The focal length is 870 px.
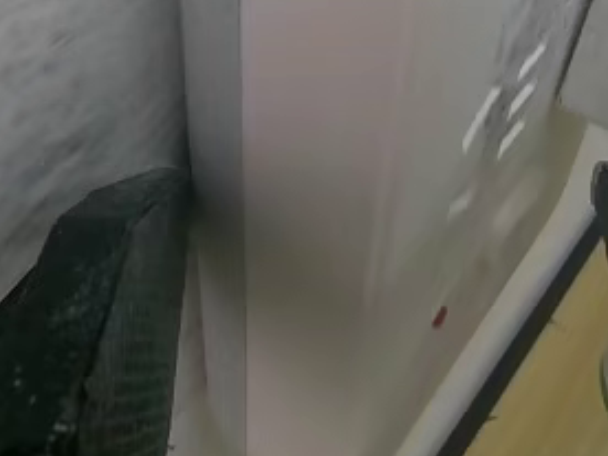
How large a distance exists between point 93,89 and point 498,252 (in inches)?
2.53

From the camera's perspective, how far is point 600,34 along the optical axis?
0.112m

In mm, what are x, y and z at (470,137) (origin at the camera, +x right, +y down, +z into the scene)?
(19, -11, 101)

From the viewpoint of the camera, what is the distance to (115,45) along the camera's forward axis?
0.079 meters

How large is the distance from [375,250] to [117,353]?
0.100ft

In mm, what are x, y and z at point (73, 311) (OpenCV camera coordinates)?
(-18, 6, 70)

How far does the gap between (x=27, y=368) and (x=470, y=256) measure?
2.57 inches

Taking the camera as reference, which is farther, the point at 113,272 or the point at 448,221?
the point at 448,221

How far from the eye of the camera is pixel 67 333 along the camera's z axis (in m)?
0.068

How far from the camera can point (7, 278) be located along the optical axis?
0.081m

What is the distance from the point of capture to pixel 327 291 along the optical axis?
9.7 centimetres

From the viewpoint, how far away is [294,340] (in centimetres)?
10.6

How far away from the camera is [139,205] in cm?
8.3

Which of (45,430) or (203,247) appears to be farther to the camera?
(203,247)

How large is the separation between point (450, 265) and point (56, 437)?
0.211ft

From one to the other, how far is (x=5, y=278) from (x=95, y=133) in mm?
16

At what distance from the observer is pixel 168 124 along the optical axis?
0.091 metres

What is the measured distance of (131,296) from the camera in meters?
0.075

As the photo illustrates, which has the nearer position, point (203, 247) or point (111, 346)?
point (111, 346)

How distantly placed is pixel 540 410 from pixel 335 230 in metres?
0.305

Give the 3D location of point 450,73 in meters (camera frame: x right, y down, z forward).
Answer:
(0.015, -0.016, 0.090)
